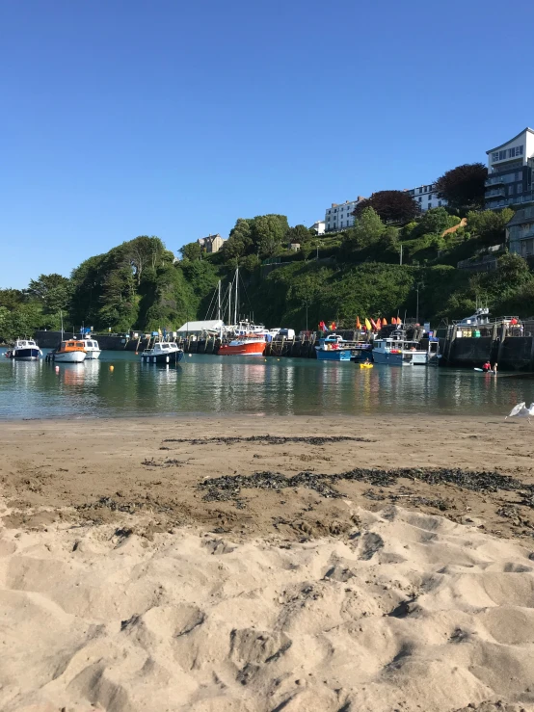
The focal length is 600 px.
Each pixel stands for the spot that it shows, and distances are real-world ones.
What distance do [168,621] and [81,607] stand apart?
29.4 inches

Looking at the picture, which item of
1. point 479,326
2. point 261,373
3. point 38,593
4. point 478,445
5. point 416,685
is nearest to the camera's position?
point 416,685

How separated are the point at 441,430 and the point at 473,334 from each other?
2008 inches

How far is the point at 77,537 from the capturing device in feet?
19.9

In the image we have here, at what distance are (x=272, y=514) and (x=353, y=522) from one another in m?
1.04

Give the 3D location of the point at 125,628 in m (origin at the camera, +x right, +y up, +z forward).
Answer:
(-1.01, -1.96, 4.28)

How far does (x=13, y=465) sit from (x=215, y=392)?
22.4 metres

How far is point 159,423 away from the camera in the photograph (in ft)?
63.6

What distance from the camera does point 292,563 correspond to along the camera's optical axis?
17.9 ft

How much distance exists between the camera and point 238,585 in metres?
4.98

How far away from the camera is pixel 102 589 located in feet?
15.8

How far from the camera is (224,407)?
25.7 metres

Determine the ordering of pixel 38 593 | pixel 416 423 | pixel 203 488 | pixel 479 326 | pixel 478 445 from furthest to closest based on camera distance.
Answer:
pixel 479 326, pixel 416 423, pixel 478 445, pixel 203 488, pixel 38 593

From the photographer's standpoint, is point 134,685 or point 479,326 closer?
point 134,685

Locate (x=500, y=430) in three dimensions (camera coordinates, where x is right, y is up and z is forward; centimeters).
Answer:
(688, -219, 1756)

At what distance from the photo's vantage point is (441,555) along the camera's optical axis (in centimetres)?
580

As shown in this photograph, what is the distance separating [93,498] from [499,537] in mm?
5099

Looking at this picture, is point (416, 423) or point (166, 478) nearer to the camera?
point (166, 478)

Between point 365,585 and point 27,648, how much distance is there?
2628 mm

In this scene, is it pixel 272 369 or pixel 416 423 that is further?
pixel 272 369

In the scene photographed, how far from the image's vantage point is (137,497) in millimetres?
8039

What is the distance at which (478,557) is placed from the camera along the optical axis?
223 inches

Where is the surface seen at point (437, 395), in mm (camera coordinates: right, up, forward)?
(9323, -2166, 32688)
